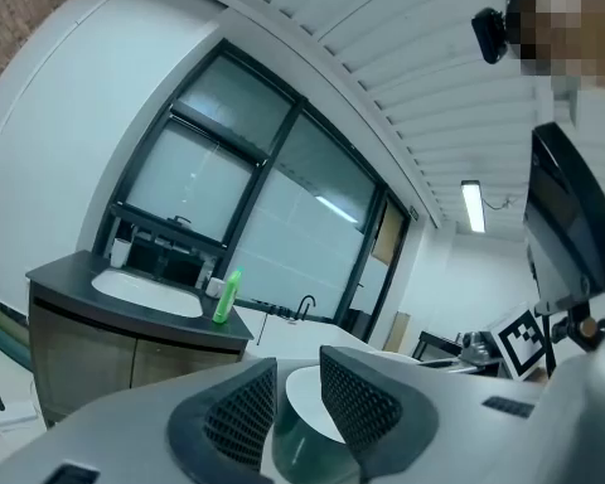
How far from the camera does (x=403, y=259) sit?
2.90m

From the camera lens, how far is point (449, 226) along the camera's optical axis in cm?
305.4

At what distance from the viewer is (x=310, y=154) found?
1903 millimetres

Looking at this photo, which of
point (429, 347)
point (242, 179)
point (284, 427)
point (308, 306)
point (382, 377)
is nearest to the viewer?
point (382, 377)

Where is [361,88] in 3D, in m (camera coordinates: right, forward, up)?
(0.563, 1.545, 1.488)

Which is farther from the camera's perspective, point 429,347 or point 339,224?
point 429,347

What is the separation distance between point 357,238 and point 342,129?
1.32 meters

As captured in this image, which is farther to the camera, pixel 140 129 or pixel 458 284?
pixel 458 284

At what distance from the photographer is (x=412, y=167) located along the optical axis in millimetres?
2223

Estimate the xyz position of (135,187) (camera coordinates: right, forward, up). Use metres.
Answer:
(-1.171, 1.067, 0.411)

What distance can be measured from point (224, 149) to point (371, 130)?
1.47 meters

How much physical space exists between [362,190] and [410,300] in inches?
77.06

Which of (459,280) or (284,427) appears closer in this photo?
(284,427)

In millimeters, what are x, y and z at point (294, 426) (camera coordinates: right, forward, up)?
(-31, 583, -765)

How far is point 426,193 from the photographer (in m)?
2.55

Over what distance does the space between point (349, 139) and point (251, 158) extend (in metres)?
1.22

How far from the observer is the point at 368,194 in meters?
2.50

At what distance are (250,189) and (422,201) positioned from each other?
2479 mm

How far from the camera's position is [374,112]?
67.66 inches

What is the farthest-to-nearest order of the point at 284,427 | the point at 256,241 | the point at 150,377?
1. the point at 256,241
2. the point at 284,427
3. the point at 150,377

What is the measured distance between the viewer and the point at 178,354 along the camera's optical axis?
0.50 m

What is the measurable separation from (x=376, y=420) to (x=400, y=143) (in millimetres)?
2583

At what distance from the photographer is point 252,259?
1.65 m
